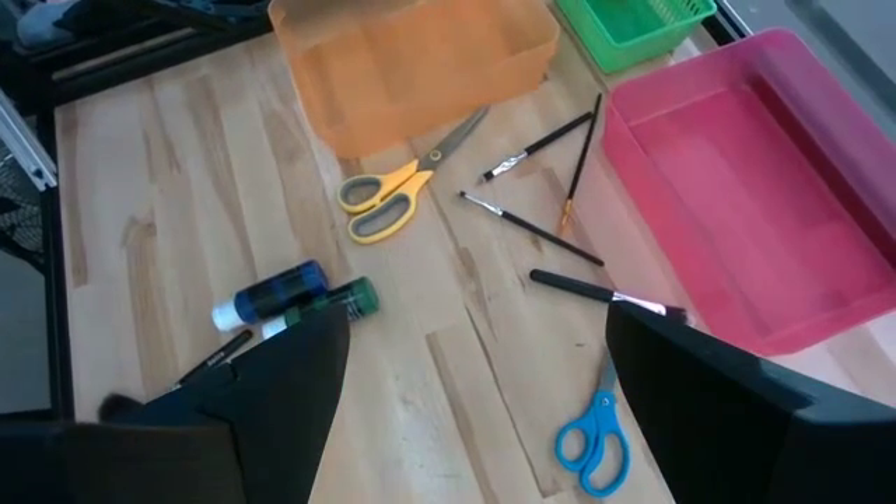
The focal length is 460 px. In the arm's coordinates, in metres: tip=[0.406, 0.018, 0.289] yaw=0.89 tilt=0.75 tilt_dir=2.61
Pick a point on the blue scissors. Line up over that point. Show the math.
Blue scissors: at (595, 424)
Spot straight below the gripper: (506, 401)
Gap right in the picture ≈ 0.071 m
Gap up in the picture ≈ -0.019 m
Picture right, in the arm's axes = (cos(yaw), sin(yaw)) = (cos(0.89), sin(0.89)) = (0.629, 0.777)
Picture up, in the arm's axes = (-sin(yaw), cos(yaw)) = (-0.777, 0.629)
Move = gap right · picture right + gap up · picture up = 0.071 · (0.629, 0.777) + (-0.019) · (-0.777, 0.629) = (0.059, 0.043) m
Goal = tip + move = (0.406, 0.018) + (0.059, 0.043) = (0.465, 0.061) m
Distance to move = √(0.059² + 0.043²) = 0.073 m
Lined up to begin with (within 0.02 m)? 0.073 ≥ 0.02, so no
